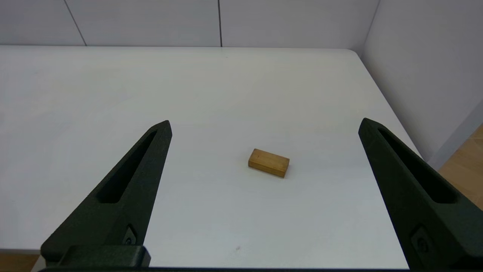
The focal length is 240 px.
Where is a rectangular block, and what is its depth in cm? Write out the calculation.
Pixel: (268, 162)
Edge pixels: (250, 157), (287, 168)
Apparent size = sqrt((287 - 250)^2 + (168 - 157)^2) = 39 px
Real size ≈ 5.7 cm
Depth = focal length * real size / apparent size = 240 * 5.7 / 39 = 35.1 cm
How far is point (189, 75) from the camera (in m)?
0.572
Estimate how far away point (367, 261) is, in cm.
28.1
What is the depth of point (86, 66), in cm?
60.1
